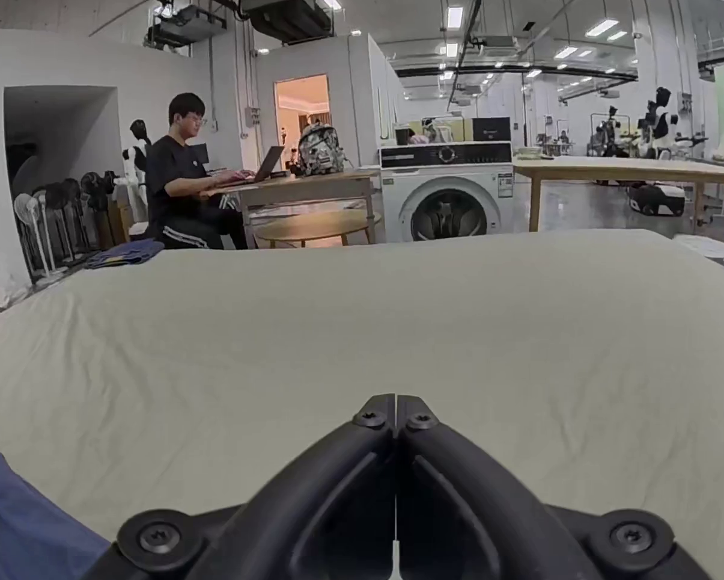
What's the camera depth reading for the surface at (363, 177)?
1.53m from the camera.
What's the camera depth reading for the surface at (343, 169)?
1.74m from the camera.
What's the camera depth reading for the surface at (395, 248)?
0.98m from the camera.
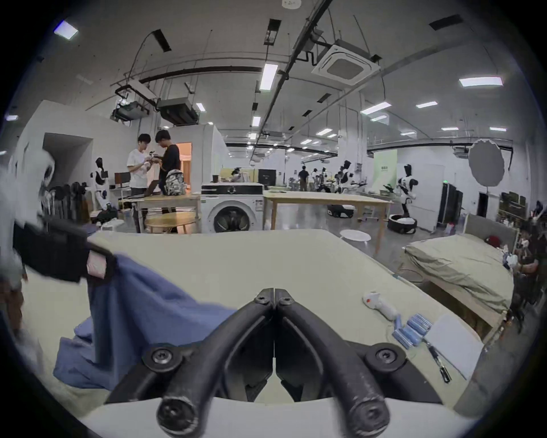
What's the camera depth reading for the surface at (353, 232)?
1.51m from the camera.
What's the camera depth reading for the surface at (193, 298)?
0.40m from the camera.
What's the camera depth reading for the surface at (284, 203)?
1.56m from the camera.
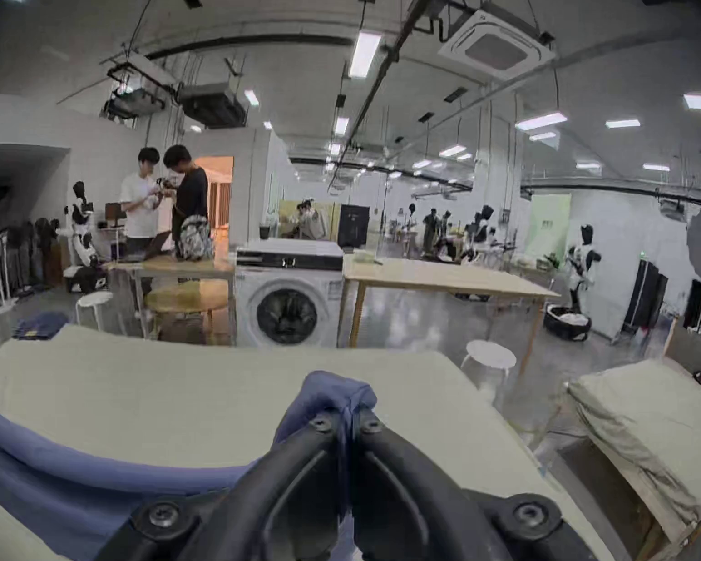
What's the camera depth reading for the surface at (129, 299)?
2.48m from the camera.
What's the camera depth reading for the surface at (195, 213)?
1.85m from the camera.
What's the camera depth reading for the surface at (292, 280)?
1.35m from the camera.
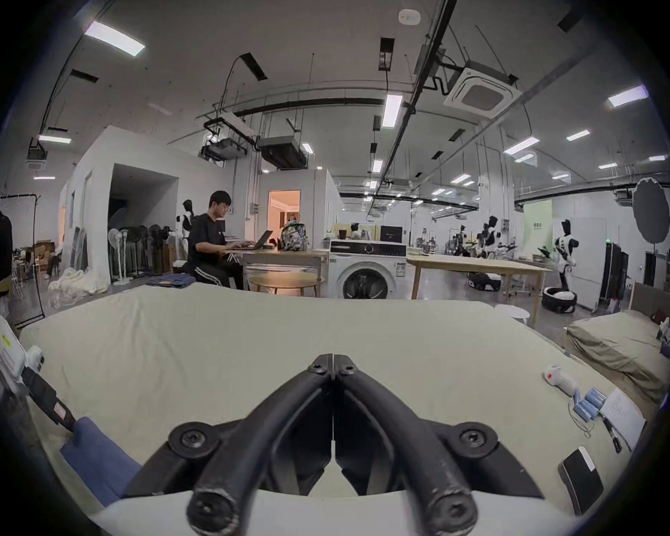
What's the camera depth reading for the surface at (362, 205)?
8.32m from the camera.
What's the camera depth reading for the surface at (351, 255)?
1.50m from the camera.
What's the camera depth reading for the surface at (350, 123)?
6.26m from the camera.
